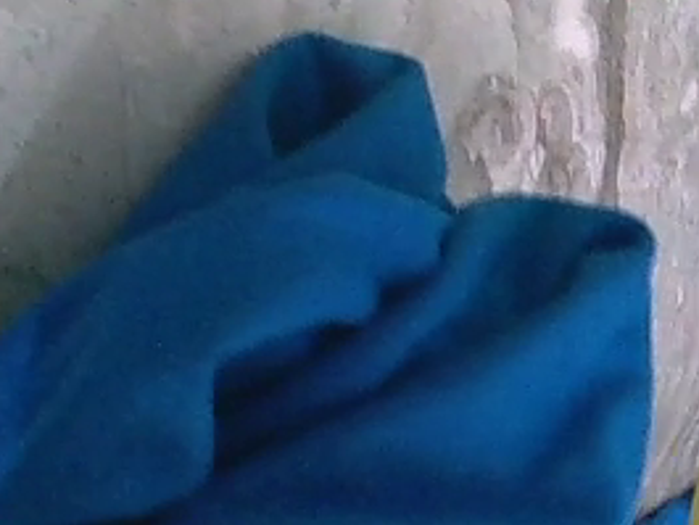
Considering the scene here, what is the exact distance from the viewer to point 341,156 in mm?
171

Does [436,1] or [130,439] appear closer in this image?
[130,439]

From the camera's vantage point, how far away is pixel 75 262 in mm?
174

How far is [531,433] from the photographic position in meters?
0.169

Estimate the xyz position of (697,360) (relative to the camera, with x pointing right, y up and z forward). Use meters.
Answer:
(0.132, -0.036, 0.407)

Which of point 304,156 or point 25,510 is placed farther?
point 304,156

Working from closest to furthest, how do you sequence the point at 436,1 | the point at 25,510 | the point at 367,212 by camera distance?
the point at 25,510, the point at 367,212, the point at 436,1

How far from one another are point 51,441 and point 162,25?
0.067m

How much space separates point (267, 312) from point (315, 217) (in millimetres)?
17

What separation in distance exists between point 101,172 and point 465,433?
71 mm

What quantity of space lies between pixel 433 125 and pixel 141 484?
0.084 m

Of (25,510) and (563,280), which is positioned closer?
(25,510)

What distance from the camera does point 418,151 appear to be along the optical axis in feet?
0.606

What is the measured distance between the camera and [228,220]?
151 millimetres

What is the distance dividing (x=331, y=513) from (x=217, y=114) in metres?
0.069

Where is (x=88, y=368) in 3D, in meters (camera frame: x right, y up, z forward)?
(-0.036, -0.014, 0.145)

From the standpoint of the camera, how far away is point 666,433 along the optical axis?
0.413 meters

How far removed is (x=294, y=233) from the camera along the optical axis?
15.3cm

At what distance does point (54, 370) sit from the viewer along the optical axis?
15.0 centimetres

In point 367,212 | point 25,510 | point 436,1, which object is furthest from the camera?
point 436,1

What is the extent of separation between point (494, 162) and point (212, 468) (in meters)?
0.126

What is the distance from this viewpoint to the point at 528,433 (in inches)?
6.63

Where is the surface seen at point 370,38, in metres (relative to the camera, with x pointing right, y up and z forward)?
(0.004, 0.044, 0.202)
